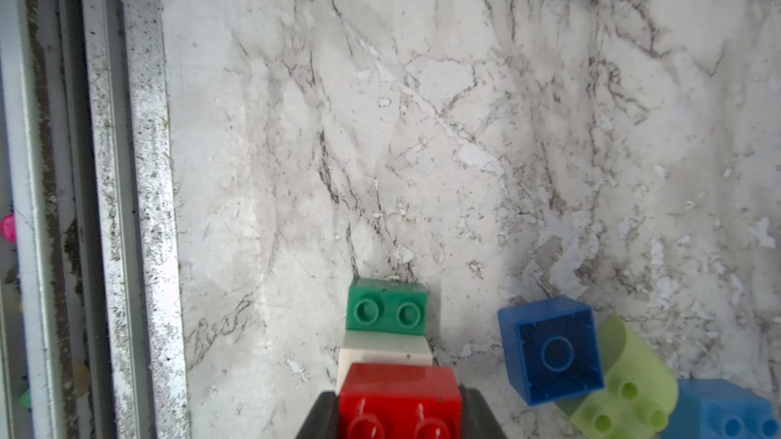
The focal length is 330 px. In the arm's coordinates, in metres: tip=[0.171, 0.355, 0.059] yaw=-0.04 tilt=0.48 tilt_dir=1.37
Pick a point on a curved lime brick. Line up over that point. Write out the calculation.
Curved lime brick: pixel (622, 414)
Spot straight below the gripper: (392, 413)
Offset right in the picture ≈ 0.097 m
Offset up in the picture ≈ -0.019 m
Picture right, in the arm's axes = (cos(yaw), sin(yaw)) = (cos(-0.04), sin(-0.04)) = (0.999, -0.040)
Picture up, in the arm's axes = (-sin(yaw), cos(yaw)) = (0.040, 0.999)
Move = offset right × picture right + offset up × picture up = 0.097 × (0.999, -0.040) + (-0.019) × (0.040, 0.999) = (0.096, -0.023) m
Goal = tip + move = (0.171, 0.355) + (0.096, -0.023) = (0.267, 0.332) m
Length of the move = √(0.096² + (-0.023)²) = 0.099 m
Already lined up (within 0.02 m)? 0.099 ≥ 0.02, so no
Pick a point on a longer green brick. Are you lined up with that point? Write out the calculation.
Longer green brick: pixel (386, 304)
Spot straight below the gripper: (392, 413)
Offset right in the picture ≈ 0.000 m
Offset up in the picture ≈ 0.023 m
Picture right, in the arm's axes = (cos(yaw), sin(yaw)) = (cos(-0.04), sin(-0.04)) = (0.999, -0.040)
Picture up, in the arm's axes = (-sin(yaw), cos(yaw)) = (0.040, 0.999)
Move = offset right × picture right + offset up × picture up = 0.000 × (0.999, -0.040) + 0.023 × (0.040, 0.999) = (0.001, 0.023) m
Goal = tip + move = (0.171, 0.355) + (0.001, 0.023) = (0.172, 0.378) m
Length of the move = √(0.001² + 0.023²) = 0.023 m
Lined up (within 0.02 m)? 0.023 ≥ 0.02, so no
